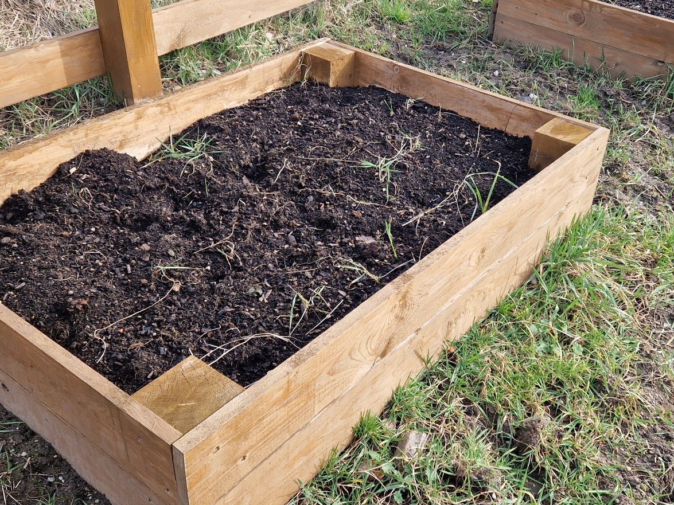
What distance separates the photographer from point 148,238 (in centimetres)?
270

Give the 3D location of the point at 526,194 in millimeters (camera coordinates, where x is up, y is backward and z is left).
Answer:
(211, -2640, -687)

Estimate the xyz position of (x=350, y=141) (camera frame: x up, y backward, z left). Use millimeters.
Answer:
(489, -3260, -63)

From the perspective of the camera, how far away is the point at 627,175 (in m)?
3.75

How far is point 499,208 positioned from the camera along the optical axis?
254 cm

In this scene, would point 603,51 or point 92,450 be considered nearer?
point 92,450

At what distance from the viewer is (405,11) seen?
5.05m

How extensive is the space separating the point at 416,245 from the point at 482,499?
36.6 inches

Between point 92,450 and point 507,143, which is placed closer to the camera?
point 92,450

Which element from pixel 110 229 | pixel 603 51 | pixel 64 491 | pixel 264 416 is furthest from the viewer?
pixel 603 51

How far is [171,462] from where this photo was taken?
1697mm

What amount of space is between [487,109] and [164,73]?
69.1 inches

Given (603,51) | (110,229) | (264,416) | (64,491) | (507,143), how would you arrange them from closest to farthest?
1. (264,416)
2. (64,491)
3. (110,229)
4. (507,143)
5. (603,51)

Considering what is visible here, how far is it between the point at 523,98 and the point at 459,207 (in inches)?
69.2

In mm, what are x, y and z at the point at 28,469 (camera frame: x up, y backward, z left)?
(-650, -2284, 917)

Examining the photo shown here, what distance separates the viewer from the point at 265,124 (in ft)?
11.0

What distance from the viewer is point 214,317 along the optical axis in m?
2.39

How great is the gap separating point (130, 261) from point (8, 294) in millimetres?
389

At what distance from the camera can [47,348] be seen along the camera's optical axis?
1941mm

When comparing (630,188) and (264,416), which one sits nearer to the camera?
(264,416)

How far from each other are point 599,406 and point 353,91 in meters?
1.93

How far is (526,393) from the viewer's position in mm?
2570

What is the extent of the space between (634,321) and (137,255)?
1.93 meters
